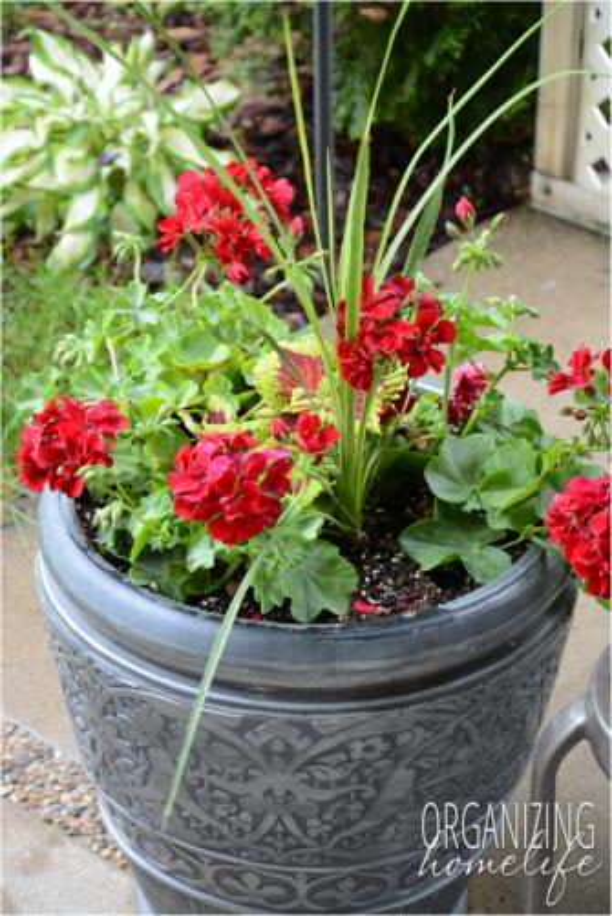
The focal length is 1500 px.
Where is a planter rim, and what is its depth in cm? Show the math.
Location: (291, 642)
Endpoints: (46, 598), (521, 642)
Span in the image = √((521 - 46)² + (642 - 598)²) = 477 px
Real span ≈ 38.8 cm
Distance = focal length × real span / span in the image = 1500 × 38.8 / 477 = 122.0 cm
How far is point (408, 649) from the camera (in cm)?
120.4
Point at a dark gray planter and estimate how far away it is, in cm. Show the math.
Location: (296, 734)
Endpoints: (73, 726), (534, 741)
Span in the image = √((534 - 73)² + (741 - 726)²) = 461 px
Real span ≈ 38.6 cm
Distance = focal length × real span / span in the image = 1500 × 38.6 / 461 = 125.6 cm
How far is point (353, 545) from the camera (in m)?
1.39
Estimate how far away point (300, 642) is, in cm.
119.8
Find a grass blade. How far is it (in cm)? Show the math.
Location: (214, 666)
Endpoints: (163, 827), (291, 505)
Span in the image = √((291 - 163)² + (827 - 505)²) = 347 px
Real span ≈ 25.4 cm
Distance = focal length × real span / span in the image = 1500 × 25.4 / 347 = 109.8 cm
